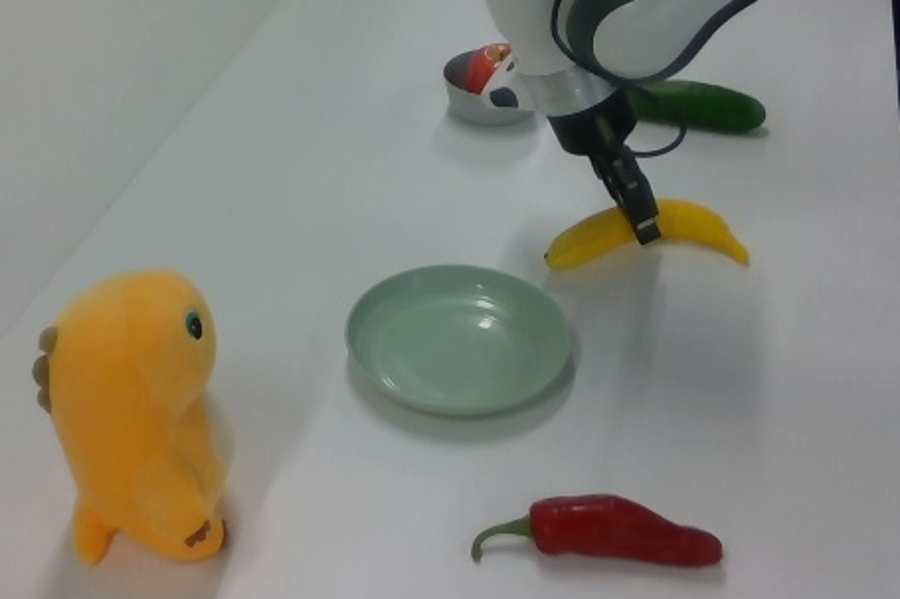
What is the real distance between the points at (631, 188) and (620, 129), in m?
0.055
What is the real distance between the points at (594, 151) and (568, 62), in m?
0.103
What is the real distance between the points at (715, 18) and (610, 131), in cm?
20.2
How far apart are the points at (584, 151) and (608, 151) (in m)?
0.021
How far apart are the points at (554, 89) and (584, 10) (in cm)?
14.0
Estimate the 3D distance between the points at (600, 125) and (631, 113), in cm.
3.7
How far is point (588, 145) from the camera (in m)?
1.105
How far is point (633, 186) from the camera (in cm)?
109.5
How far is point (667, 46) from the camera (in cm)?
91.6
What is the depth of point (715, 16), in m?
0.905
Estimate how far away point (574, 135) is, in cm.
110.4
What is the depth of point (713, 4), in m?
0.897
